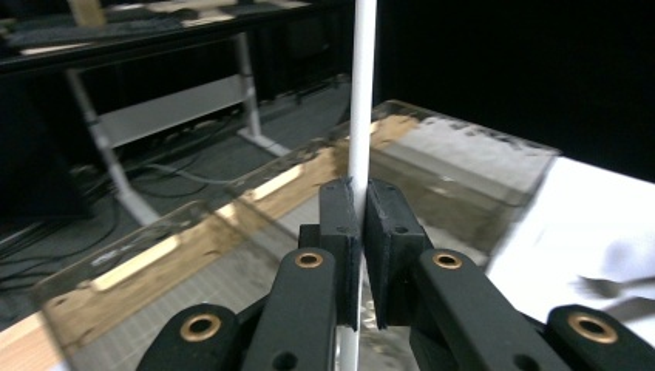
Which has the larger depth value, the spot at pixel (430,209) or the spot at pixel (144,218)?
Answer: Between the spot at pixel (430,209) and the spot at pixel (144,218), the more distant from the lens is the spot at pixel (144,218).
How far away does the spot at pixel (252,57) sit from the point where this was shot, in cm?
Answer: The spot at pixel (252,57) appears at a camera distance of 222.7cm.
Compute the norm of the vector from the spot at pixel (430,209) to the spot at pixel (461,192). Answer in cm.
Answer: The vector from the spot at pixel (430,209) to the spot at pixel (461,192) has a length of 3.9cm.
For this image, is the spot at pixel (261,31) less than 100cm away from the camera?
Answer: no
